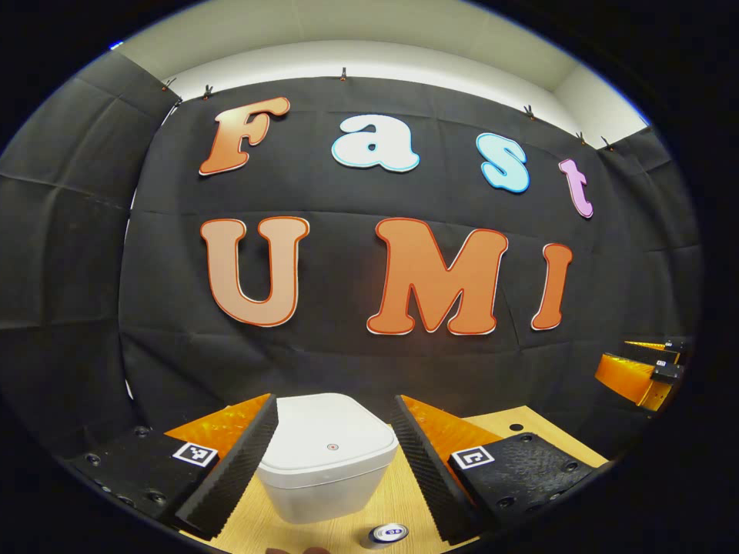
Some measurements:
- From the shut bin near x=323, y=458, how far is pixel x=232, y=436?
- 25.8 centimeters
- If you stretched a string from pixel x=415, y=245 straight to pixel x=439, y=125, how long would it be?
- 48.3 centimeters
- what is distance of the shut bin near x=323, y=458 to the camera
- 24.3 centimeters
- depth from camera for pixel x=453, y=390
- 66.5 centimeters
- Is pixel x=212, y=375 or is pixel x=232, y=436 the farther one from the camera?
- pixel x=212, y=375
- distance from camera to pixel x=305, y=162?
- 58.9 centimeters
